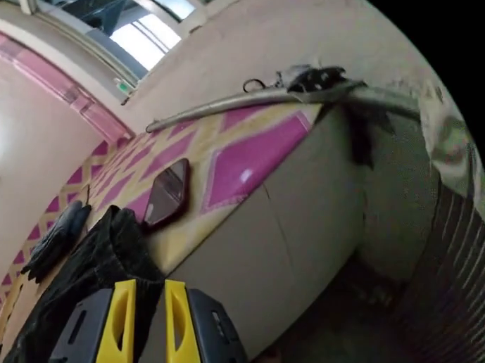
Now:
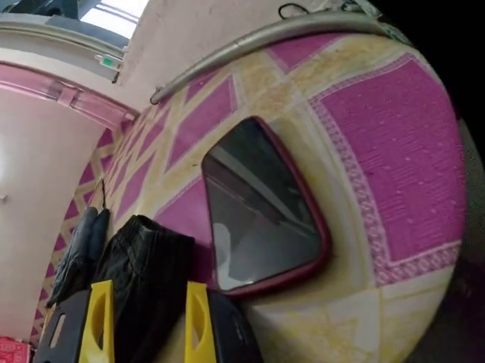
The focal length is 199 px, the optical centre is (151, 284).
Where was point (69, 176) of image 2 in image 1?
[59, 174]
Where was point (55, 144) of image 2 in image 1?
[55, 142]
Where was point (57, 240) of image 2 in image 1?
[33, 230]
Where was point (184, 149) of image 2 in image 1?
[153, 171]
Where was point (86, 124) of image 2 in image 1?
[88, 132]
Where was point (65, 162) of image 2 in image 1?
[60, 161]
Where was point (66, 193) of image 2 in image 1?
[52, 189]
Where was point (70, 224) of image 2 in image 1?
[49, 218]
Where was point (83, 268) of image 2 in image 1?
[64, 238]
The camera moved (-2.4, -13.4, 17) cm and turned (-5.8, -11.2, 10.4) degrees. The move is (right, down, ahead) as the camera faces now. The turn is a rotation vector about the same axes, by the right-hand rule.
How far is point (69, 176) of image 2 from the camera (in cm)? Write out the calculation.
Match in image 1: (59, 174)
Lens distortion: too large to triangulate
Estimated depth ≈ 174.1 cm
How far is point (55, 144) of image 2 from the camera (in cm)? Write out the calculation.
Match in image 1: (55, 142)
Lens distortion: too large to triangulate
Estimated depth ≈ 152.2 cm
